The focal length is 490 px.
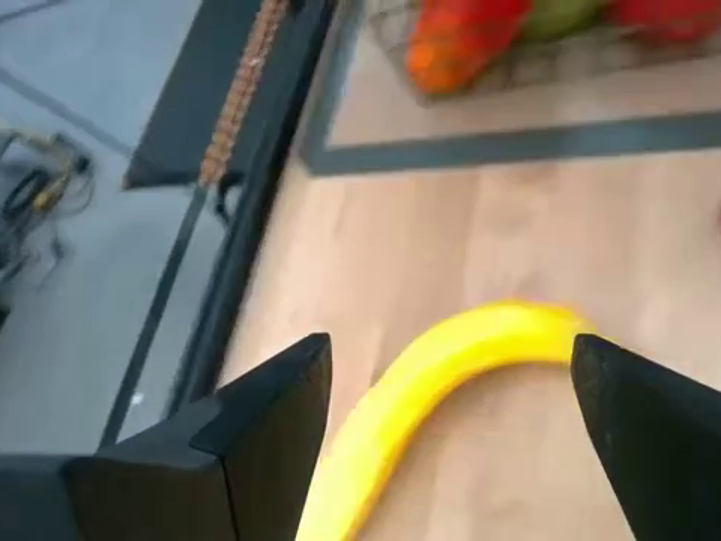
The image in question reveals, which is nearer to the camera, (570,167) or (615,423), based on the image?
(615,423)

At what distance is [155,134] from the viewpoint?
2133 millimetres

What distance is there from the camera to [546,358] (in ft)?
0.745

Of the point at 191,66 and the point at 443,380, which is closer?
the point at 443,380

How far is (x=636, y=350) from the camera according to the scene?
22.4cm

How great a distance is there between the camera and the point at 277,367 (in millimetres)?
90

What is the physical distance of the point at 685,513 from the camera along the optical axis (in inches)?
2.58

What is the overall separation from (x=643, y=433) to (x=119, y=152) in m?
2.457

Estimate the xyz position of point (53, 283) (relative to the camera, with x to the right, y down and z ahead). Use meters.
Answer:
(-1.200, 0.050, 2.021)

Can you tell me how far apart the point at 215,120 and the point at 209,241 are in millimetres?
556

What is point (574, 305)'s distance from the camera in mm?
247

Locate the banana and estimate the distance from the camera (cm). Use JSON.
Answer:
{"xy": [434, 394], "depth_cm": 23.6}

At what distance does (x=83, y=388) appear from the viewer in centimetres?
169.3

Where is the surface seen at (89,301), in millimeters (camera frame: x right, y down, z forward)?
(-987, 113, 1873)

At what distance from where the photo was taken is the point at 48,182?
2.289m

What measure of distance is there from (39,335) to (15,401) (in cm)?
24.1

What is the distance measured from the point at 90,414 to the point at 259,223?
1.563 meters

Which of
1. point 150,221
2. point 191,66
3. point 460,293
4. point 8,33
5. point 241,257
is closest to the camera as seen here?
point 460,293
